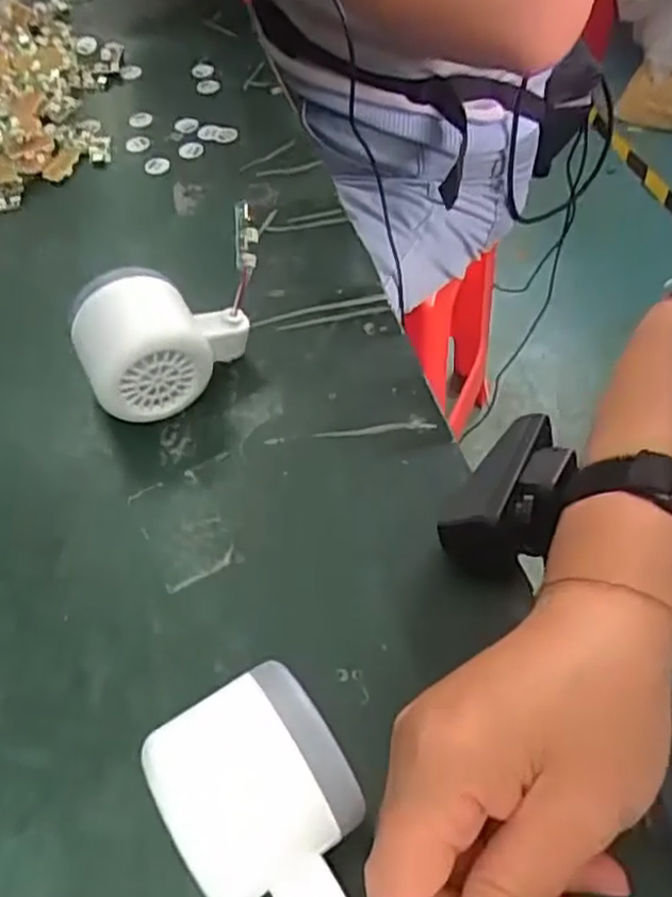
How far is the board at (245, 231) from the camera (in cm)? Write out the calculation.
Endpoints: (246, 201), (247, 268)
Real size ~ 3.3 cm
Size in the image = sqrt((247 - 246)**2 + (268 - 201)**2) = 67 px
Focal length ~ 730 px
Distance = focal length * real size / size in the image = 730 * 3.3 / 67 = 36.0 cm
